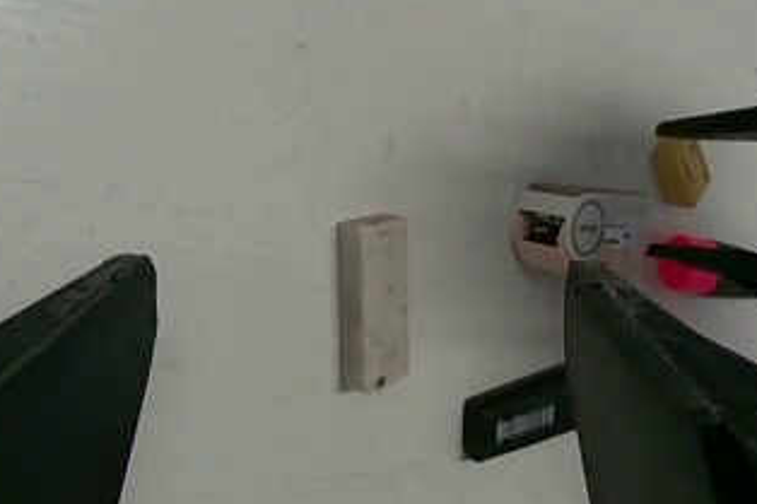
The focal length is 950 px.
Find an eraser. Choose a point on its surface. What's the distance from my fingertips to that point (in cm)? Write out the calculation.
Where the fingertips would meet: at (355, 280), depth ≈ 14.9 cm
Eraser: at (374, 302), depth ≈ 29.5 cm
Ahead = object depth - fingertip depth = 29.5 - 14.9 = 14.6 cm
Right of the fingertips ≈ 0.1 cm
Down from the fingertips ≈ 2.3 cm
Total distance = √(ahead² + right² + down²) = √(14.6² + 0.1² + 2.3²) = 14.8 cm
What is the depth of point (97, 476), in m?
0.122
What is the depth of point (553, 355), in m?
0.387
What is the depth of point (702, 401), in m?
0.088
